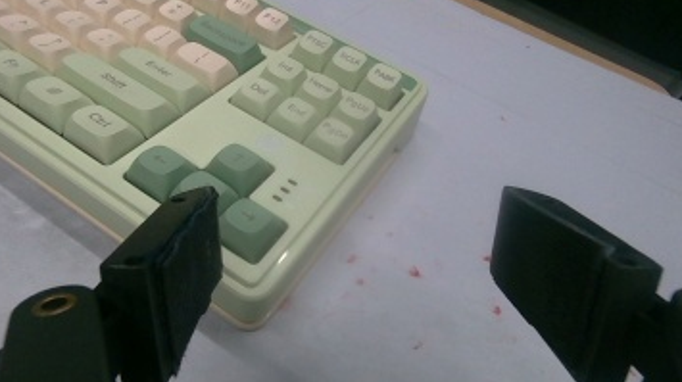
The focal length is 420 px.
If you measured straight from the keyboard at pixel x=143, y=83 to the Ctrl key at pixel x=98, y=131 with a ruler, what would you get in centimetres? Number only.
3.6
I need the width of the Ctrl key at pixel x=98, y=131. (Unit: centimetres) Number only.
2.2
depth from camera for the Ctrl key at pixel x=98, y=131
(Unit: centimetres) Number only.
14.7
